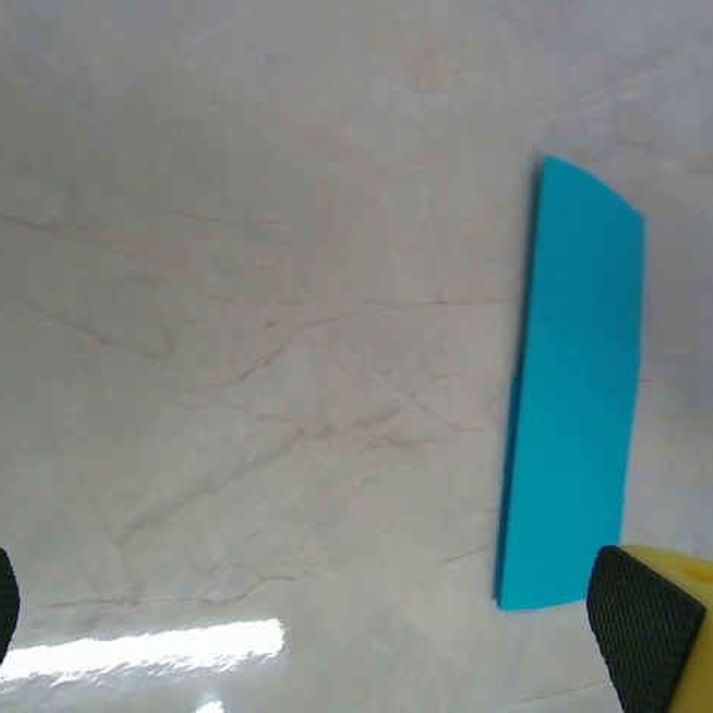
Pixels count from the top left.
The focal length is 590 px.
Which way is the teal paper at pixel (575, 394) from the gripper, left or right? Right
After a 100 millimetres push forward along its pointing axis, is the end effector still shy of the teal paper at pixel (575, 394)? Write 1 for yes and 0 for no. 1
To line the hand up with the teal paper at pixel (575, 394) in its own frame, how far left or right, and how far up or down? 129 millimetres right, 63 millimetres down
